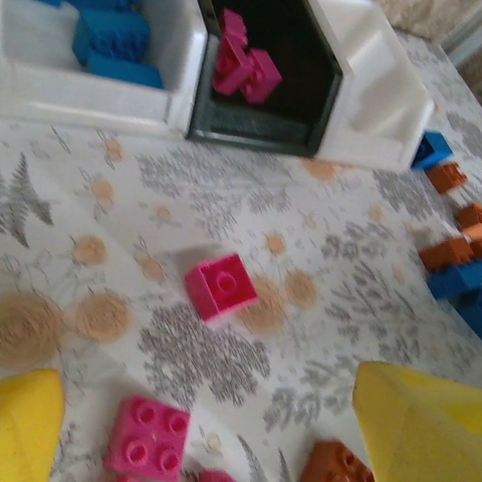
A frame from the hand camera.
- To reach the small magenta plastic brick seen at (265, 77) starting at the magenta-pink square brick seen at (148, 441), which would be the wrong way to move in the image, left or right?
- Left
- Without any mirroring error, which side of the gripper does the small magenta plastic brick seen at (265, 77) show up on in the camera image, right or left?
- Right
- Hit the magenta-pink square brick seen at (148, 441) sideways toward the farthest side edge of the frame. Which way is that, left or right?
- Right
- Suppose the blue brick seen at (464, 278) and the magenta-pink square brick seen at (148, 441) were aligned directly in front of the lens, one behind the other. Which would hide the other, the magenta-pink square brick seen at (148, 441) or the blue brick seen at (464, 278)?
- The magenta-pink square brick
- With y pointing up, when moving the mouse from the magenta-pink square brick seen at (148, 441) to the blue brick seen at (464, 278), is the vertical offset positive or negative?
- Positive
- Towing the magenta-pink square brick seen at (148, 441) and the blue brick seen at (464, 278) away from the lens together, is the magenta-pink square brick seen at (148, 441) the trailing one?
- Yes
